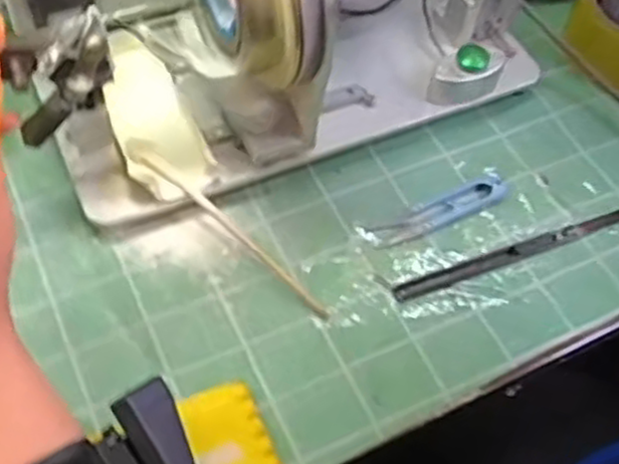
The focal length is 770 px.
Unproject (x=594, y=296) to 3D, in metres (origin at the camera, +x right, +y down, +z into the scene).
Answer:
(0.187, 0.042, 0.504)

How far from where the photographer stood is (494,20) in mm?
593

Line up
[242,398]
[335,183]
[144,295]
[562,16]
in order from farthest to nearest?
[562,16]
[335,183]
[144,295]
[242,398]

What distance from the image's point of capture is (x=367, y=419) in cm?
44.4

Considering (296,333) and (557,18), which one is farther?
(557,18)

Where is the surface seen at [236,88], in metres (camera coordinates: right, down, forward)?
(-0.042, -0.082, 0.437)

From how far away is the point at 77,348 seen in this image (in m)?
0.458

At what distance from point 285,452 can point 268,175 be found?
0.189 metres

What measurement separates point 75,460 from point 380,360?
0.194 meters

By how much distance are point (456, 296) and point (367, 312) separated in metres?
0.062

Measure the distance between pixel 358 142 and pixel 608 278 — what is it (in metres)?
0.192

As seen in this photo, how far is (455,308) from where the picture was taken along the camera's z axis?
48.8 centimetres

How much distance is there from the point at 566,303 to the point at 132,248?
284 millimetres

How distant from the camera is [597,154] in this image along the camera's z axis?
568 mm

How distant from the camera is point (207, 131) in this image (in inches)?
20.62

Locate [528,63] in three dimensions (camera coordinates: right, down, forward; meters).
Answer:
(0.168, -0.129, 0.591)

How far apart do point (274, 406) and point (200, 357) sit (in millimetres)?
54

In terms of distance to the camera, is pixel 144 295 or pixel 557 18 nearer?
pixel 144 295

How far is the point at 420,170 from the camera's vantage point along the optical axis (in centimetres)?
54.4

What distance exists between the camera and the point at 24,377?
1.168ft

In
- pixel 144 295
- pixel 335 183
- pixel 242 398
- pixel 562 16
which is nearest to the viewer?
pixel 242 398

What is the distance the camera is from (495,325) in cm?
48.4

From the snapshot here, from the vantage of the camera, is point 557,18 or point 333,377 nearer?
point 333,377
